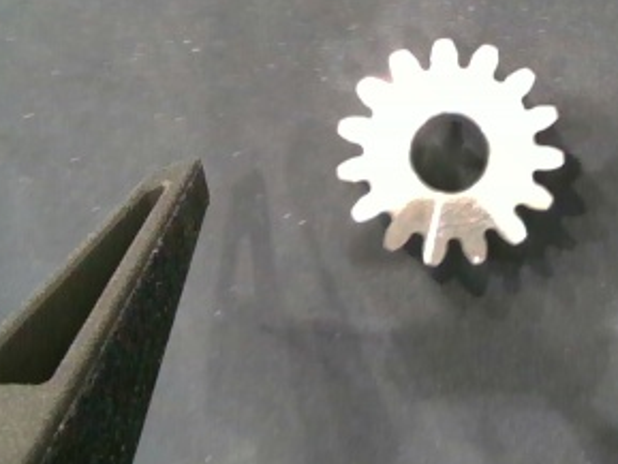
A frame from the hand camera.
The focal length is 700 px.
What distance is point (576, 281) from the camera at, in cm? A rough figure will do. 15cm.
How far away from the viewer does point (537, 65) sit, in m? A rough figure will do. 0.15m.
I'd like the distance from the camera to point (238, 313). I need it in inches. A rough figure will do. 7in.
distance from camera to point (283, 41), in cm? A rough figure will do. 16cm.
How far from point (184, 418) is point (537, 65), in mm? 115mm.
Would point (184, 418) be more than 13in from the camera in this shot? No.
